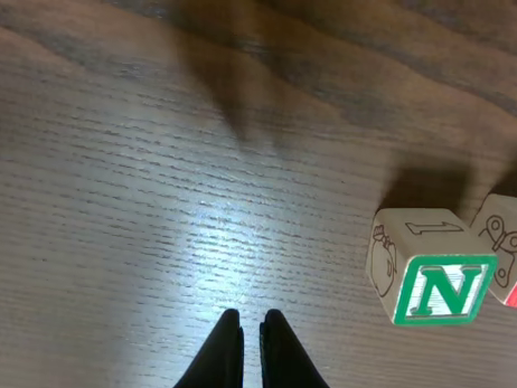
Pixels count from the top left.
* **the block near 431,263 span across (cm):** 4.3
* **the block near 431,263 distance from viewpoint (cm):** 11.3
